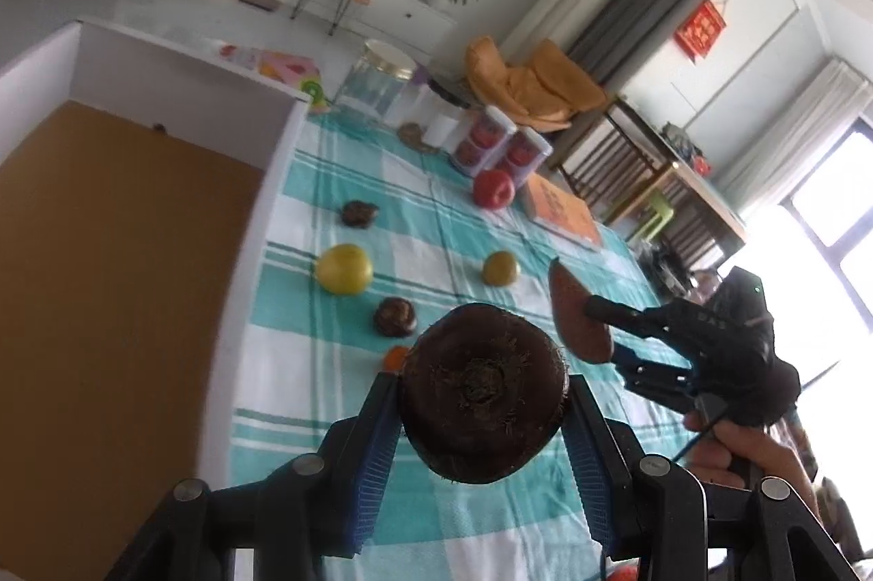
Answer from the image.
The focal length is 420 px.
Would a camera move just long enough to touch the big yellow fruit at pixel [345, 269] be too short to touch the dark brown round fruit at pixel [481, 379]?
no
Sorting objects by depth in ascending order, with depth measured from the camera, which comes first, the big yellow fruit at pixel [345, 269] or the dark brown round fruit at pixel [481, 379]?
the dark brown round fruit
